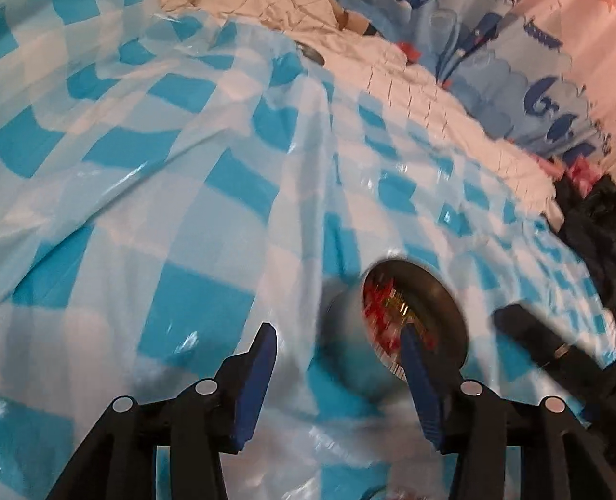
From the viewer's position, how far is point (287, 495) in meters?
0.12

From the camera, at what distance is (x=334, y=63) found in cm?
54.6

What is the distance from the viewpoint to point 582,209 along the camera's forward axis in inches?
26.22

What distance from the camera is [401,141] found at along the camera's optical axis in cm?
46.1

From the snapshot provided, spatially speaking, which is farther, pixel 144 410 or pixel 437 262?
pixel 437 262

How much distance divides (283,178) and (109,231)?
0.15 m

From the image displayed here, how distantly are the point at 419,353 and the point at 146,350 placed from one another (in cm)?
13.7

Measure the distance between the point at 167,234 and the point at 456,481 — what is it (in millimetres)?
176

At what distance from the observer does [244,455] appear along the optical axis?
12.9cm

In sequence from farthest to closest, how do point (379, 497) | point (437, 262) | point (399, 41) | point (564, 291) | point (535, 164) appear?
point (535, 164)
point (399, 41)
point (564, 291)
point (437, 262)
point (379, 497)

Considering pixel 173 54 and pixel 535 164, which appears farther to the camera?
pixel 535 164

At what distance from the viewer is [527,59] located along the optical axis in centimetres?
63.3

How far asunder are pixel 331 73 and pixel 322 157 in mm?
336

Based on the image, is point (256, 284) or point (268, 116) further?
point (268, 116)

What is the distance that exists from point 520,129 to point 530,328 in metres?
1.11

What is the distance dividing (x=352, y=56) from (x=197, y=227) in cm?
67.9

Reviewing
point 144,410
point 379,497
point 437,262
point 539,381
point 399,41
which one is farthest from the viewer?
point 399,41

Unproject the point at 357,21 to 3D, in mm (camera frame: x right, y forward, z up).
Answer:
(133, 712, 709)

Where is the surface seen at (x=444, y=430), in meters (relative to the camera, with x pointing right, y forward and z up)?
(0.034, 0.061, -0.047)

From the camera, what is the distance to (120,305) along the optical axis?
0.14 m

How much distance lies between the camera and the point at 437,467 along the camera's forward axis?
0.539 ft

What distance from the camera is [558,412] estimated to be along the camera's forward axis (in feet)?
0.17

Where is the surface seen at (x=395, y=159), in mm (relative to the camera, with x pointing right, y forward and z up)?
(122, 390, 128)
